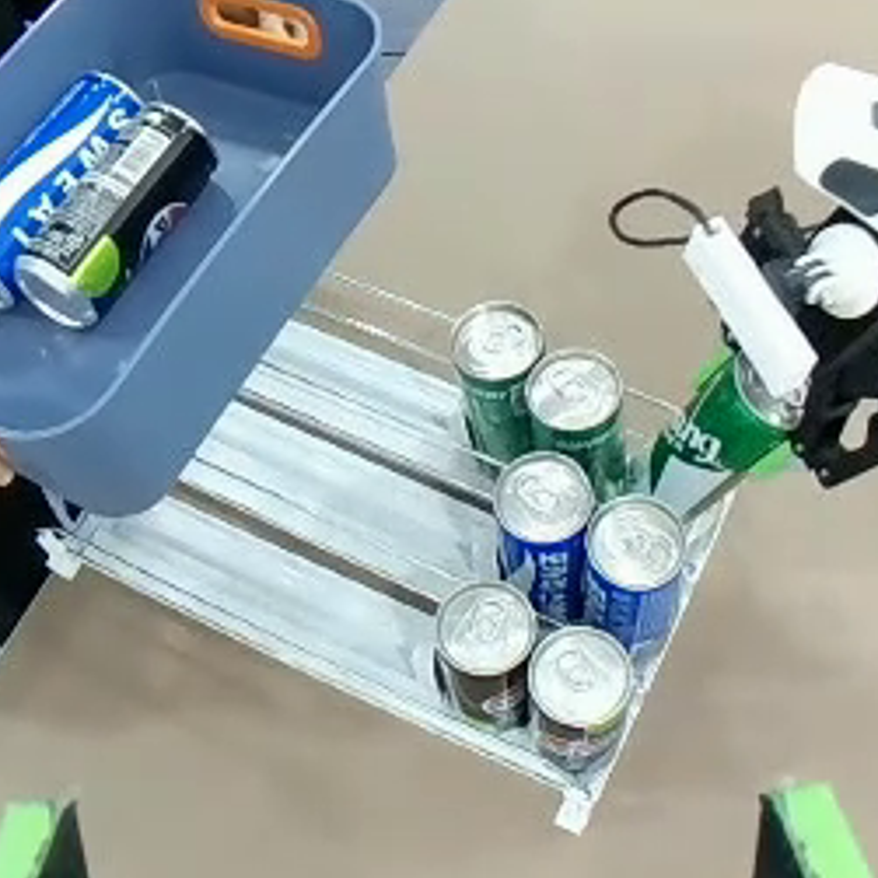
(1) Would moving the gripper rightward in the image take it from the orange handle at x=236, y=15 toward the blue-and-white can at x=75, y=138?
Solution: no
(2) Looking from the bottom of the picture upward, is the dark can at x=127, y=204 seen earlier than the orange handle?
Solution: yes
(3) After rotating the image 180 degrees, does the blue-and-white can at x=75, y=138 appear to the left of the orange handle?
Solution: no
